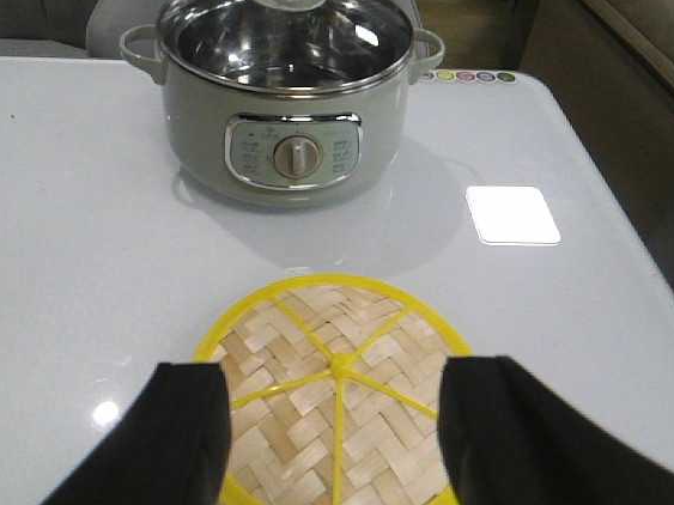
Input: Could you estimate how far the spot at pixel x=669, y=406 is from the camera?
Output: 0.468 m
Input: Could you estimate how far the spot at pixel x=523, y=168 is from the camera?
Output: 0.667 m
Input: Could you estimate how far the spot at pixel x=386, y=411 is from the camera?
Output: 0.402 m
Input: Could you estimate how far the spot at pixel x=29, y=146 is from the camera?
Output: 0.618 m
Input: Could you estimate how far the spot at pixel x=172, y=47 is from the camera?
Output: 0.505 m
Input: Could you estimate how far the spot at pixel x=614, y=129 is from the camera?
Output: 1.244 m
